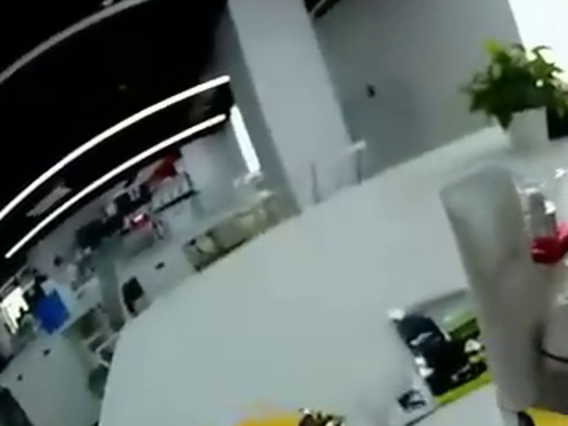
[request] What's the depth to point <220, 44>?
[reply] Around 9.5 ft.
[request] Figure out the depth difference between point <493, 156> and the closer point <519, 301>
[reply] Around 2.5 ft.
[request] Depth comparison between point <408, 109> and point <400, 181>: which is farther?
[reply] Point <408, 109>.
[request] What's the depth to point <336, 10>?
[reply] Around 10.2 ft.
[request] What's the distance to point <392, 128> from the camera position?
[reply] Around 10.3 ft.
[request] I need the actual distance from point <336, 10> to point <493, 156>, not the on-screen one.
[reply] Around 9.7 ft.
